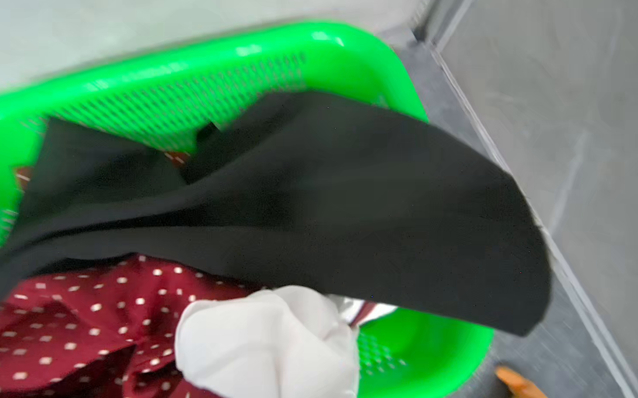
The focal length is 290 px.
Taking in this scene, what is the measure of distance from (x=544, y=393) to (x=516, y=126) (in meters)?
0.256

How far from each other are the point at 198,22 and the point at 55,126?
15.2 centimetres

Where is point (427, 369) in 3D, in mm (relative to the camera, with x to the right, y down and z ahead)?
(63, 95, 182)

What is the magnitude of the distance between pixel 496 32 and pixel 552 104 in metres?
0.095

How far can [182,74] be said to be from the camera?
228 millimetres

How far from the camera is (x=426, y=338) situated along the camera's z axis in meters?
0.197

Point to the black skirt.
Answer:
(324, 205)

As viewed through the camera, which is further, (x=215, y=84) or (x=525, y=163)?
(x=525, y=163)

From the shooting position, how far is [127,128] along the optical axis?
245 mm

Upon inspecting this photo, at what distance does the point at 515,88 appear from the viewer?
36.5 centimetres

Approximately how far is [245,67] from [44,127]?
0.172 metres

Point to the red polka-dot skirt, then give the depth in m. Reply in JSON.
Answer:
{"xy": [51, 361], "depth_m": 0.122}

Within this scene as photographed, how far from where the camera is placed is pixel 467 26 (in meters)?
0.387

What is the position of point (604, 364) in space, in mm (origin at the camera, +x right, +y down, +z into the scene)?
(246, 136, 293)

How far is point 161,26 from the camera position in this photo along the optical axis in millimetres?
256

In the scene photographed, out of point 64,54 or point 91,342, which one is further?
point 64,54

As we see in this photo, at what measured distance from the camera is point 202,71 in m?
0.232

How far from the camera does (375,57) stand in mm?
249
